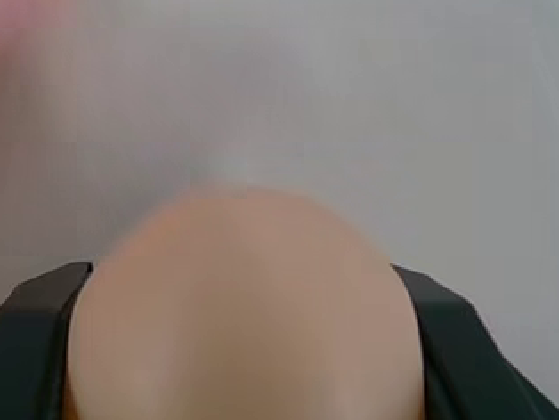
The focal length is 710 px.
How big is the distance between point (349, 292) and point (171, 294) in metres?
0.018

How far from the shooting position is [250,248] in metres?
0.071

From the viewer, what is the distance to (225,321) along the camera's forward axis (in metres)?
0.066

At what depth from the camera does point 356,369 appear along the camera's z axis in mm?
66

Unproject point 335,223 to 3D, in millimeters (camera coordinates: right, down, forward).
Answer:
(6, 2, 80)

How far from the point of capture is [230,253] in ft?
0.231

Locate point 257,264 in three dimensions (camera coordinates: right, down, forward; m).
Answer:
(-0.002, 0.005, 0.070)

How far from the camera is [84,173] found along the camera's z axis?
129 millimetres

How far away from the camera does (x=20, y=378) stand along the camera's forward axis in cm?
6.1

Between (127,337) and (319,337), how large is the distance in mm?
18

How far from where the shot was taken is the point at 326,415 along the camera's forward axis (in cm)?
6.3

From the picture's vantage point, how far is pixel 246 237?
0.072 m

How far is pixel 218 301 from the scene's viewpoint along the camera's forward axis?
6.7 centimetres

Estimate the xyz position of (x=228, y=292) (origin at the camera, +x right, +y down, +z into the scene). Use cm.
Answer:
(-0.5, 0.8, 6.7)
